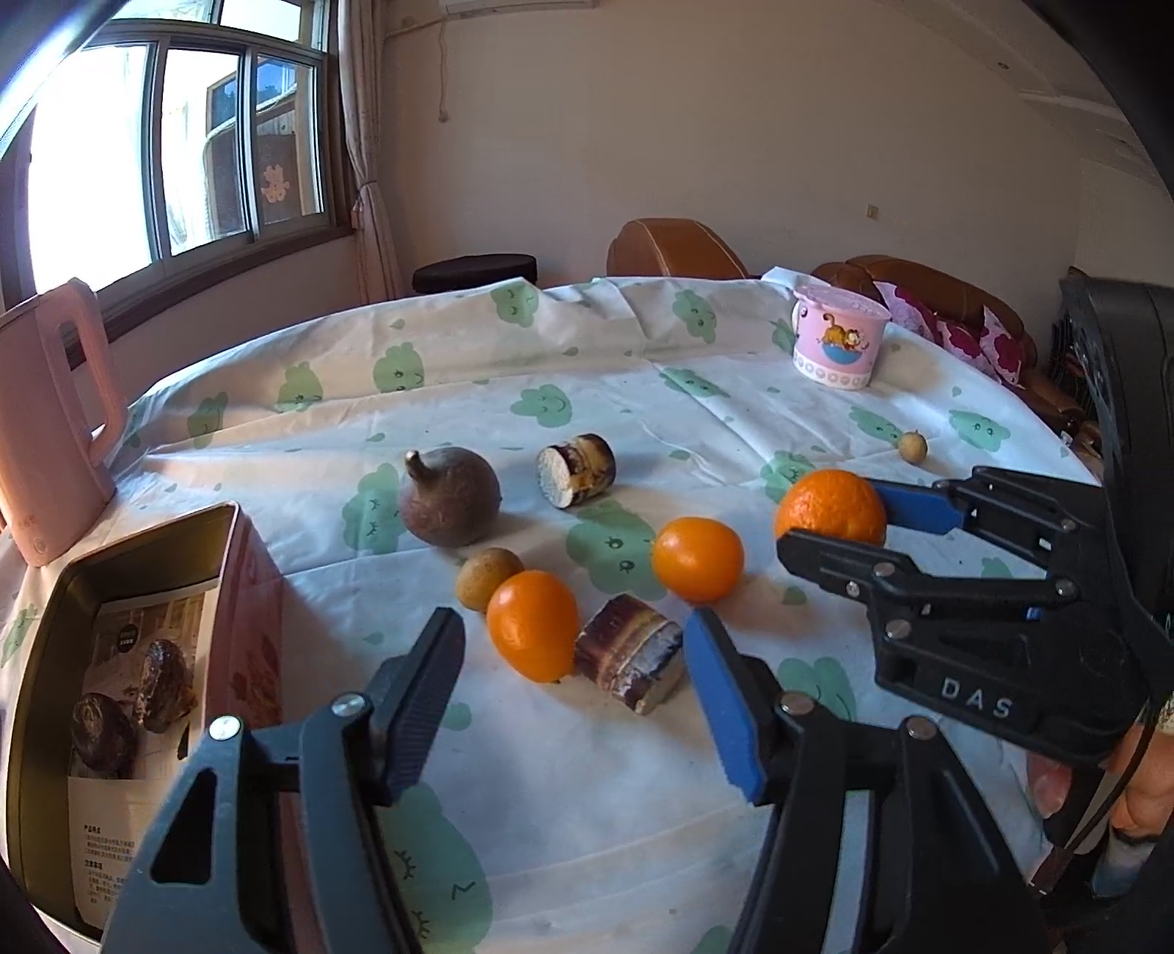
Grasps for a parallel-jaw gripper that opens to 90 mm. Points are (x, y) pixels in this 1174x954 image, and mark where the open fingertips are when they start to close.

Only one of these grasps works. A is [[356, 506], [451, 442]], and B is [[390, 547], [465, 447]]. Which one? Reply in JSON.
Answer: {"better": "B", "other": "misses"}

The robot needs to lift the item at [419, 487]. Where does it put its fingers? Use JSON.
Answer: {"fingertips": [[403, 545], [488, 452]]}

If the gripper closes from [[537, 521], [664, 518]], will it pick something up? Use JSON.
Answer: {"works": false, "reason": "misses"}

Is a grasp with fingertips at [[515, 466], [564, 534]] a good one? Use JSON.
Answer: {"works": false, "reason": "slips"}

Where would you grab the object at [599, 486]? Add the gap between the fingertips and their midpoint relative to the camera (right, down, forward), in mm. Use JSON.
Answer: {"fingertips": [[518, 481], [633, 481]], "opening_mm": 61, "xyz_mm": [1, -11, 238]}

